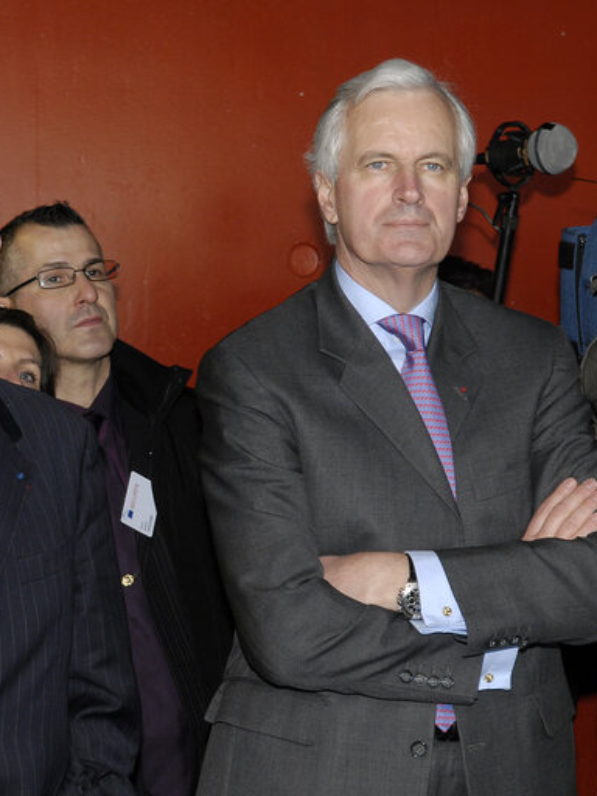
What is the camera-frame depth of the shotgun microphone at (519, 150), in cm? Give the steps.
Edge pixels: (476, 155), (578, 155)
Real span across the view ≈ 25.0 cm
Span in pixels = 578 - 476 = 102 px
Focal length ≈ 1220 px
Depth = focal length * real span / span in pixels = 1220 * 25.0 / 102 = 299.0 cm
